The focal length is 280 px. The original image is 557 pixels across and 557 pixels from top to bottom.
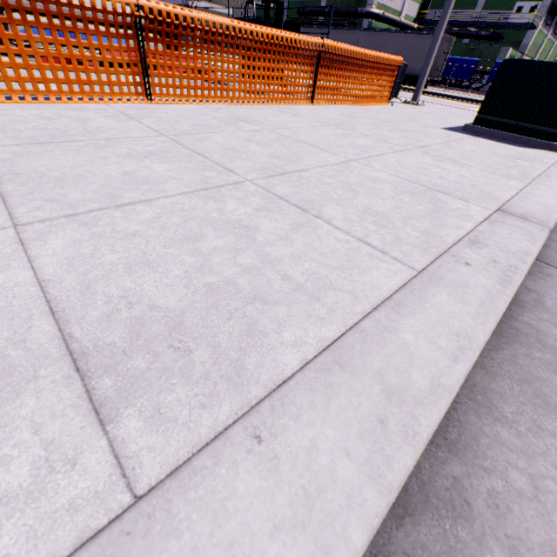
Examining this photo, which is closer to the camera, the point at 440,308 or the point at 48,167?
the point at 440,308

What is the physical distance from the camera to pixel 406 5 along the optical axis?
134ft

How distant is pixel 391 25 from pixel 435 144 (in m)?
51.7

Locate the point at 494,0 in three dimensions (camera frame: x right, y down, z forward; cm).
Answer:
(3075, -3953, 3959)

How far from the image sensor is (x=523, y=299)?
153 centimetres

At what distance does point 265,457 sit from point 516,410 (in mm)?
967

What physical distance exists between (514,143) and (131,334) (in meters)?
6.47

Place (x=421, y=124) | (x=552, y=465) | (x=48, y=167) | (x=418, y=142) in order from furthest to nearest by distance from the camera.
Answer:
(x=421, y=124), (x=418, y=142), (x=48, y=167), (x=552, y=465)

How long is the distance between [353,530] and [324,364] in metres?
0.35

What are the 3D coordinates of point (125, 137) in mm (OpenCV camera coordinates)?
(-1301, -1198, 2373)

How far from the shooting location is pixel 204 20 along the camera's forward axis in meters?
3.63

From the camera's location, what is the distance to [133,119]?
2.92m

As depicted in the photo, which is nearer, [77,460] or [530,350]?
[77,460]

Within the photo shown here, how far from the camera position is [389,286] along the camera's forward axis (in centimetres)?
115

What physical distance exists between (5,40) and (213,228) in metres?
3.36

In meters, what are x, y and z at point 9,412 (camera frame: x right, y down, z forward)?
(-0.60, 0.30, 0.62)

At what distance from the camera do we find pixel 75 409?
643 mm

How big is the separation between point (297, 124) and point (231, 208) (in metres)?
2.83

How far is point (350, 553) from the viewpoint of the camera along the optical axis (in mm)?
491

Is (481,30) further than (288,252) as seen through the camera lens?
Yes

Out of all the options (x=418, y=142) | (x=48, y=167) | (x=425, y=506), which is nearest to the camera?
(x=425, y=506)

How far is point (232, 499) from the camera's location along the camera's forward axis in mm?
527

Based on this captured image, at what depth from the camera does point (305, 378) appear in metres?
0.75
